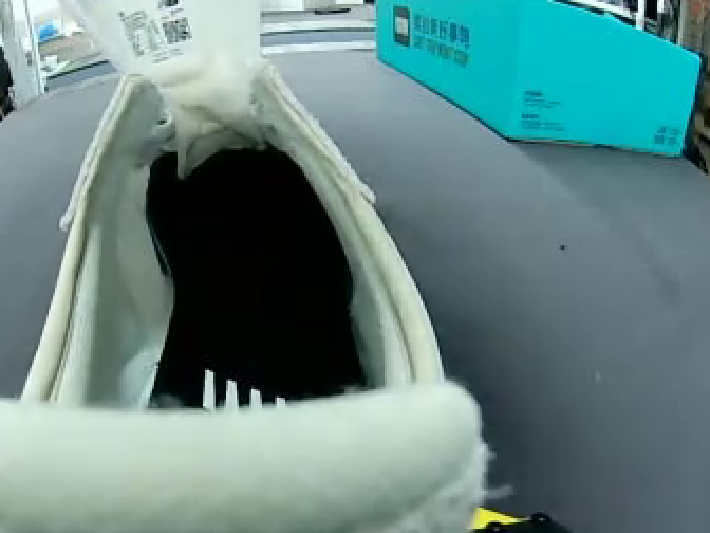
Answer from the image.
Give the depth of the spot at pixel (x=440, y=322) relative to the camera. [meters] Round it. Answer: ~0.19 m
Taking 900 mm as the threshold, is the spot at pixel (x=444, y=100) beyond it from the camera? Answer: no
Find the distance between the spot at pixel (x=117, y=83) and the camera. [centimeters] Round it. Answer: ~64 cm
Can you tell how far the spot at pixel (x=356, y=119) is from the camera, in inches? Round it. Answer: ~16 in
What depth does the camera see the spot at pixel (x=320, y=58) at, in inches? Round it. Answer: ~27 in
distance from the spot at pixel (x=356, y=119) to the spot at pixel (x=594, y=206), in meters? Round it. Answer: ~0.22 m
